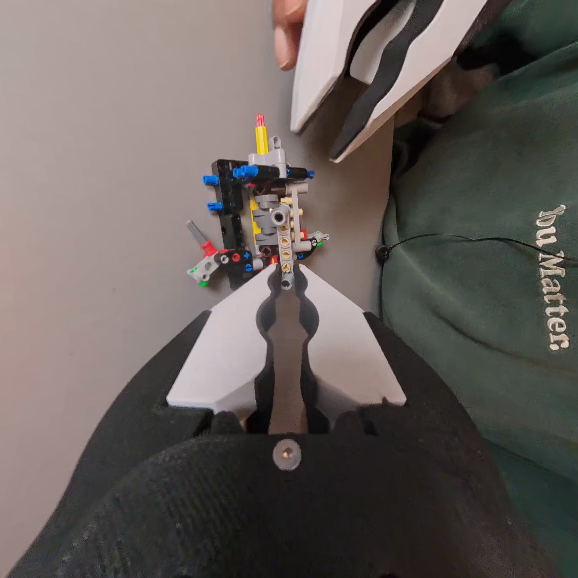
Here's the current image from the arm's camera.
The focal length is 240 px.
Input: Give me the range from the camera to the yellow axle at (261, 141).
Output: The yellow axle at (261, 141) sits 6.0 in from the camera.
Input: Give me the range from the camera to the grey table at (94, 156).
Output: The grey table at (94, 156) sits 4.7 in from the camera.
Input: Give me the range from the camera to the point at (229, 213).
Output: The point at (229, 213) sits 6.3 in from the camera.
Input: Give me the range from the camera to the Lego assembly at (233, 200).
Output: The Lego assembly at (233, 200) sits 6.3 in from the camera.
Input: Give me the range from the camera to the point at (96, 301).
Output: The point at (96, 301) sits 5.2 in from the camera.
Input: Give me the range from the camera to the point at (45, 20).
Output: The point at (45, 20) sits 4.0 in from the camera.
